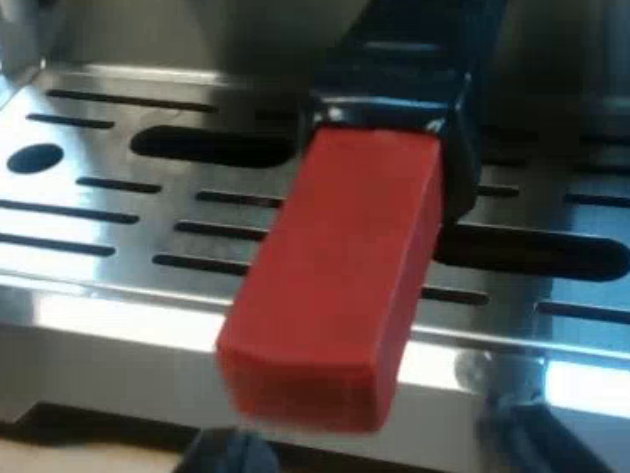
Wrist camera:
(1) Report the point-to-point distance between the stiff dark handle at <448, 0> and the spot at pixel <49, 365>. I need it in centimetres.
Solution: They're about 17.0 centimetres apart.
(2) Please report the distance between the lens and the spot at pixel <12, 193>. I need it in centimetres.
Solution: I'd estimate 33.1 centimetres.
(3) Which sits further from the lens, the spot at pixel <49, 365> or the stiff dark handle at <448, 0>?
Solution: The spot at pixel <49, 365> is further.
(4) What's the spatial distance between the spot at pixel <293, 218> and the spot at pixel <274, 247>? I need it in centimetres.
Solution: Looks like 0.6 centimetres.
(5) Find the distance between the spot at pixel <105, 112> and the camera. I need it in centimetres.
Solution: Around 36.4 centimetres.
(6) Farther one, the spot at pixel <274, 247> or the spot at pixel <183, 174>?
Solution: The spot at pixel <183, 174> is farther.
